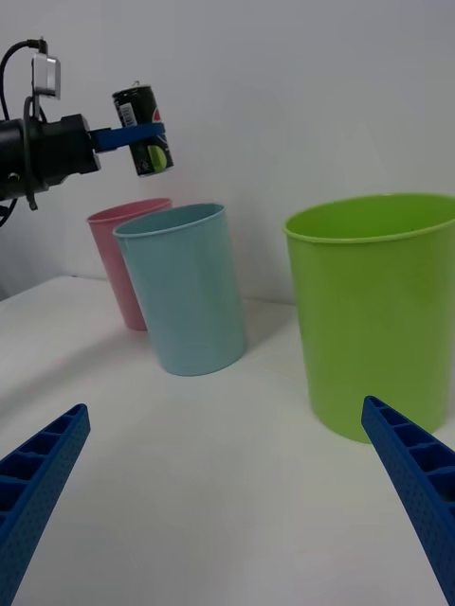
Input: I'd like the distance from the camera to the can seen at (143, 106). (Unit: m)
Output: 0.415
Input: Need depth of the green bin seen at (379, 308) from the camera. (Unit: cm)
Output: 29.7
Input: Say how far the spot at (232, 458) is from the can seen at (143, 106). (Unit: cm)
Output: 40.0
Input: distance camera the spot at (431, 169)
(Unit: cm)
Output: 43.5
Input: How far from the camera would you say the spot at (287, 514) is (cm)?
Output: 33.0
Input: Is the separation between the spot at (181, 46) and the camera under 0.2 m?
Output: No.
